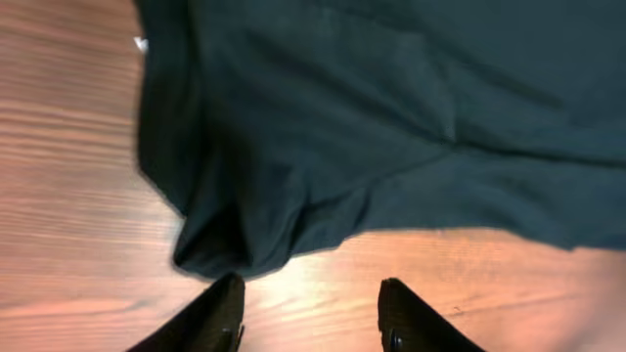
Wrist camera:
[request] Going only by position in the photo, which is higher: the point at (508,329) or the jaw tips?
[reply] The jaw tips
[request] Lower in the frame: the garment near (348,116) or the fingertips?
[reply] The fingertips
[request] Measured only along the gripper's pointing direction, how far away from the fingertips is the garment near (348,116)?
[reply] About 0.154 m
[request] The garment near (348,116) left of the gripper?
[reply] Nope
